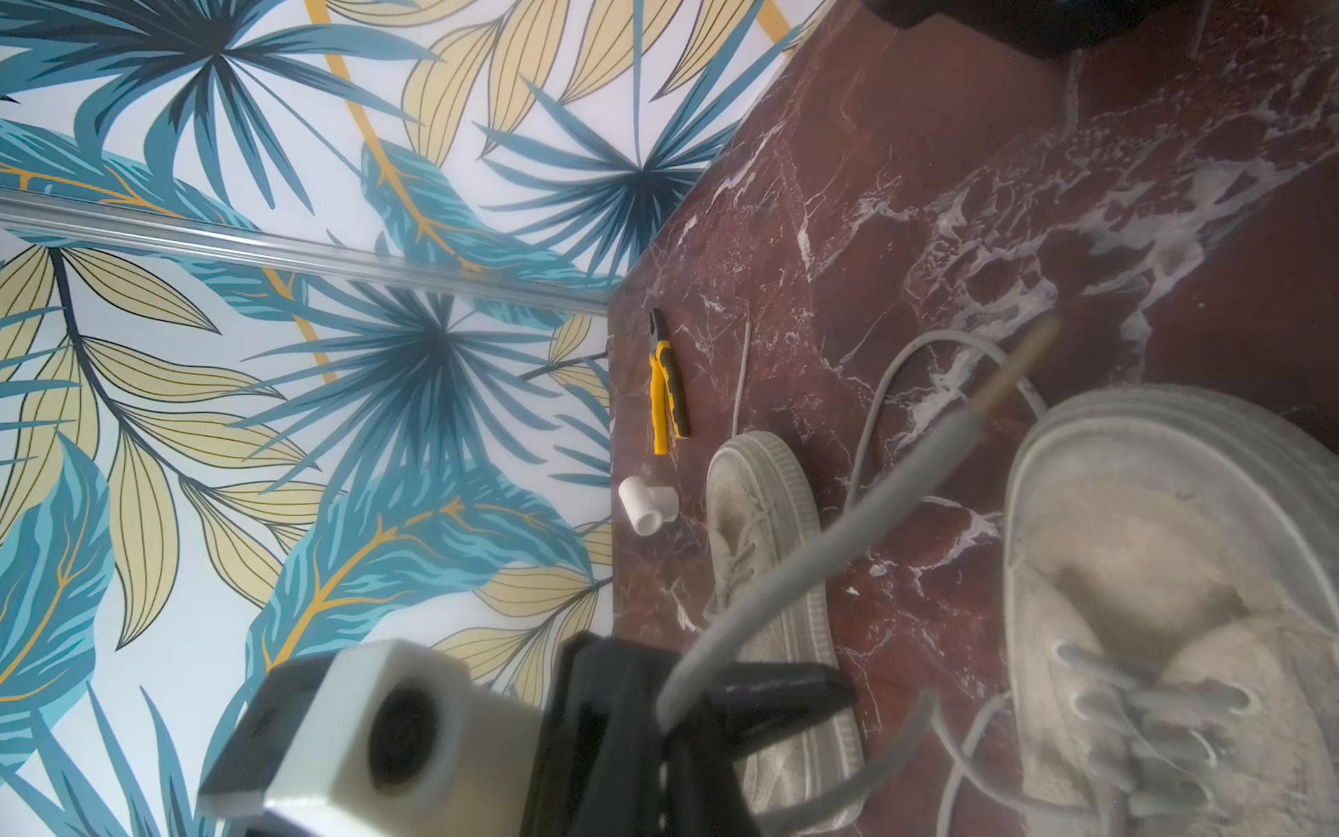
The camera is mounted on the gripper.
Pulled directly away from the camera, would the shoe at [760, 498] lead the way ahead of the white roll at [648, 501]?
Answer: no
Switching sharp focus from the white roll to the shoe, should the focus distance move nearer or farther?
Answer: nearer
